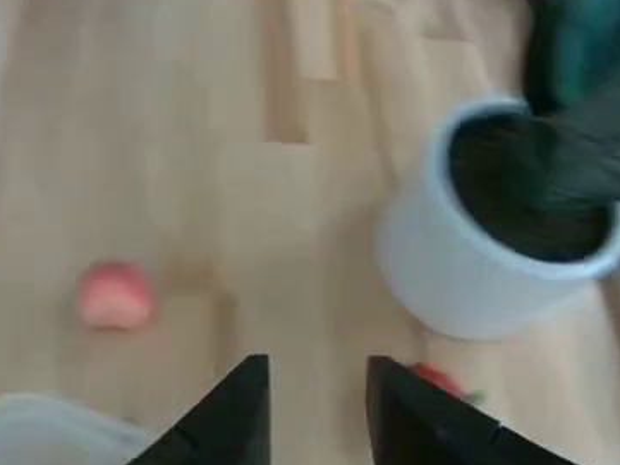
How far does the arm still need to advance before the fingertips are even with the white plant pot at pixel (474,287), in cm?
approximately 13.7 cm

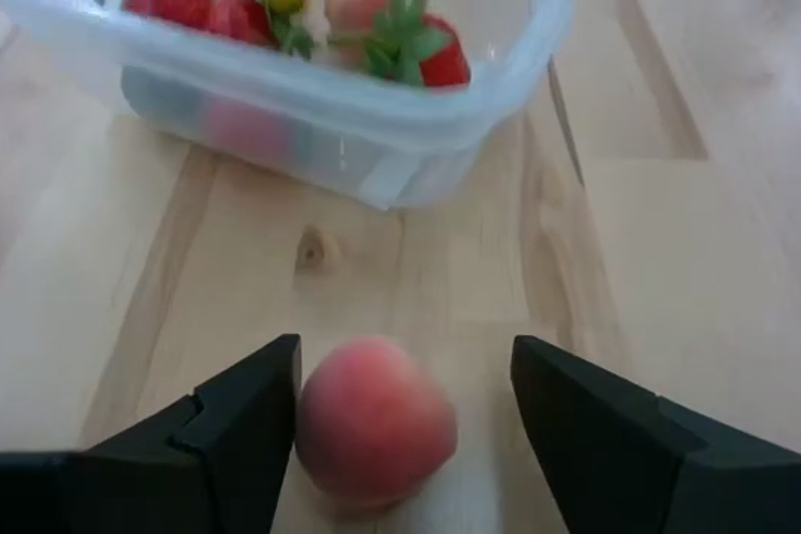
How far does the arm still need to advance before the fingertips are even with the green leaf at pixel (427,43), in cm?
approximately 6.9 cm

